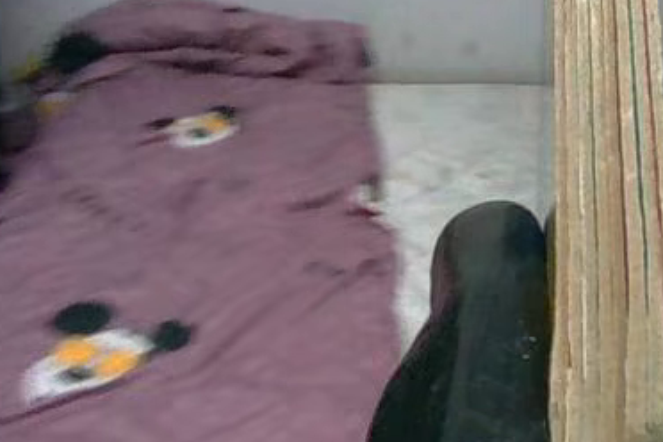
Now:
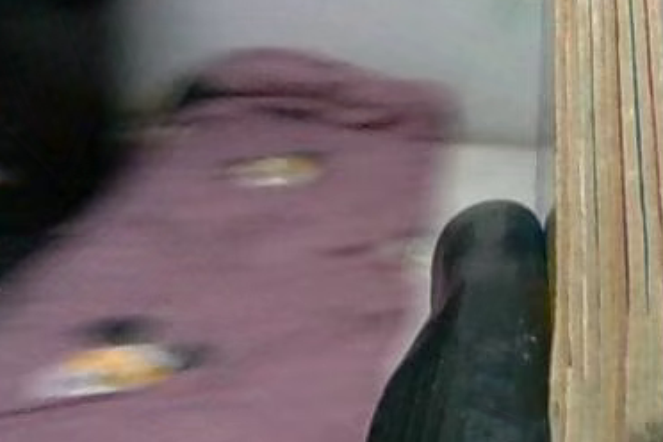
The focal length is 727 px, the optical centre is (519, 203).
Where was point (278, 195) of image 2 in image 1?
[210, 156]
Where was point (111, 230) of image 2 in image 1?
[33, 213]
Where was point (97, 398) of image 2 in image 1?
[88, 393]
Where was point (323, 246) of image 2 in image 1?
[279, 204]
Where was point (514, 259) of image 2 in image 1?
on the gripper
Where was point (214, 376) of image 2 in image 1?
[212, 351]
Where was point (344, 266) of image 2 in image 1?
[308, 221]
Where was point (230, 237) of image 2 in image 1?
[174, 206]
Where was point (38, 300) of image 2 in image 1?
out of view
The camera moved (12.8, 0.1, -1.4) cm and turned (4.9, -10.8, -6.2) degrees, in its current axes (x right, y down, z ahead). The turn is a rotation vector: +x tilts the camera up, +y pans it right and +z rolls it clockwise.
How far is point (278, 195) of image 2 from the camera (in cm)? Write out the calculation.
Same point in image 1: (210, 156)
Lens distortion: small
Corrected for the turn = (210, 156) rotated by (-4.9, 10.8, 6.2) degrees = (365, 195)
Disparity in x = 365 - 278 = 87 px
Pixels from centre = 365 - 519 = -154 px
Depth = (focal length · move right - pixels from centre · move ahead) / disparity = (727 · 12.8 - (-154) · (-1.4)) / 87 = (9305.6 - 215.6) / 87 = 9090 / 87 = 104.5 cm
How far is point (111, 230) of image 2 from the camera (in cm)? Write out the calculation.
Same point in image 1: (33, 213)
Lens distortion: small
Corrected for the turn = (33, 213) rotated by (-4.9, 10.8, 6.2) degrees = (209, 231)
Disparity in x = 209 - 111 = 98 px
Pixels from centre = 209 - 519 = -310 px
Depth = (focal length · move right - pixels from centre · move ahead) / disparity = (727 · 12.8 - (-310) · (-1.4)) / 98 = (9305.6 - 434) / 98 = 8871.6 / 98 = 90.5 cm
